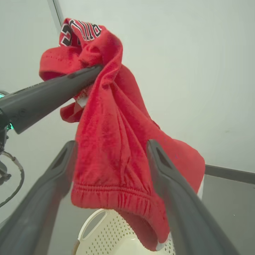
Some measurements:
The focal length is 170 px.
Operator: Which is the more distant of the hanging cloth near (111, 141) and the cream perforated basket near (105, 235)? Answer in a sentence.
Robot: From the camera's viewpoint, the farther of the hanging cloth near (111, 141) and the cream perforated basket near (105, 235) is the cream perforated basket.
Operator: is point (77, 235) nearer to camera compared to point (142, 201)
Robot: no
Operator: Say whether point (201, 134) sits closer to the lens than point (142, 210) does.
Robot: no
